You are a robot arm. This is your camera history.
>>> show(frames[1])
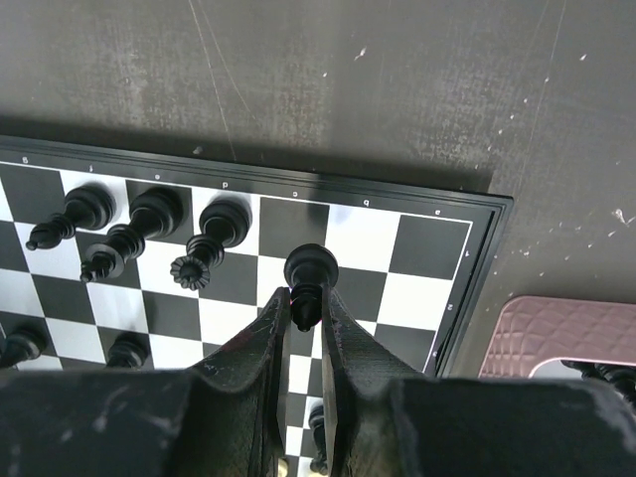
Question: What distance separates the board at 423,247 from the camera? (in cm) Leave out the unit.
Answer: 20.2

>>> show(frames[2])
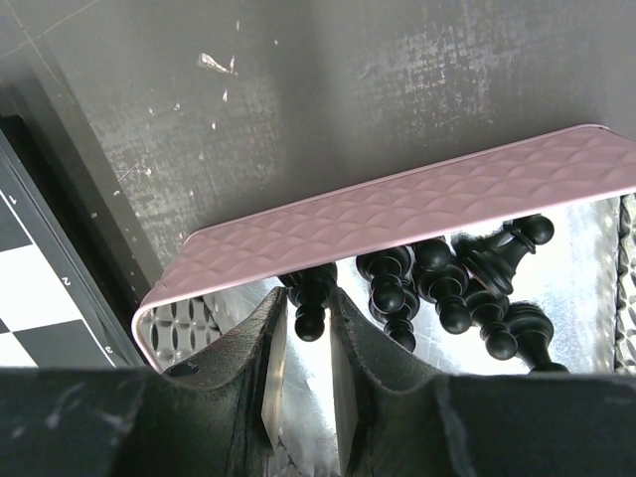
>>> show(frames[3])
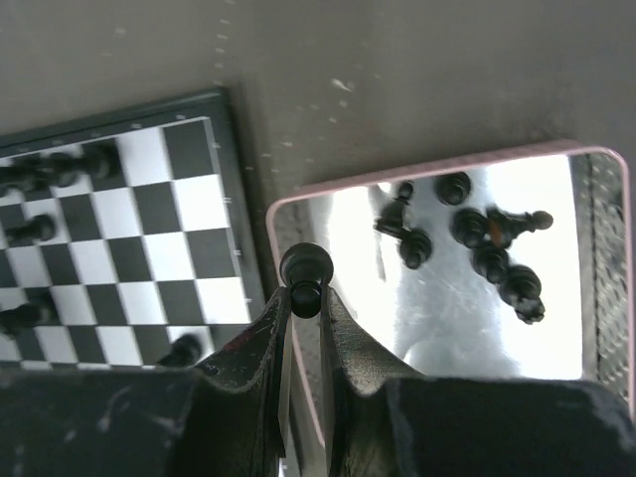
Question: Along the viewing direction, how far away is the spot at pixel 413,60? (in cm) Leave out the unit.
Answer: 22.0

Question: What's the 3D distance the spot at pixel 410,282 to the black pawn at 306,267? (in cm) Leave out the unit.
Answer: 12.2

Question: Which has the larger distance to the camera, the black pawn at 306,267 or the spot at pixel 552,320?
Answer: spot at pixel 552,320

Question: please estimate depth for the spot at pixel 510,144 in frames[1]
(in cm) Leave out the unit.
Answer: 19.2

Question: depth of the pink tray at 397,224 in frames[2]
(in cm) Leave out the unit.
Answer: 11.1

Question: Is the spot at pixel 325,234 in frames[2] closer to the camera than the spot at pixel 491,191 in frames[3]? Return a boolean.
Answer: true

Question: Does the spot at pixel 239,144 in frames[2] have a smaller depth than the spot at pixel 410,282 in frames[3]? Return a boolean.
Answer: true

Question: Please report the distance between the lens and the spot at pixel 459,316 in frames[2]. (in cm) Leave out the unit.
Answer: 13.3

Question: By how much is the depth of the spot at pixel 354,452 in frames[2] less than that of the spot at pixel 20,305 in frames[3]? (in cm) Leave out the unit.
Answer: 24.8

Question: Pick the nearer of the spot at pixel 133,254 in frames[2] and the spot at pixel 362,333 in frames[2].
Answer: spot at pixel 362,333 in frames[2]

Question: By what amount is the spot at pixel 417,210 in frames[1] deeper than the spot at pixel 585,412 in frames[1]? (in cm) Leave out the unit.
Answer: 16.0

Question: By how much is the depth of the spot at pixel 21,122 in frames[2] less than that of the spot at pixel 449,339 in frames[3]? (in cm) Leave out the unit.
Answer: 11.5

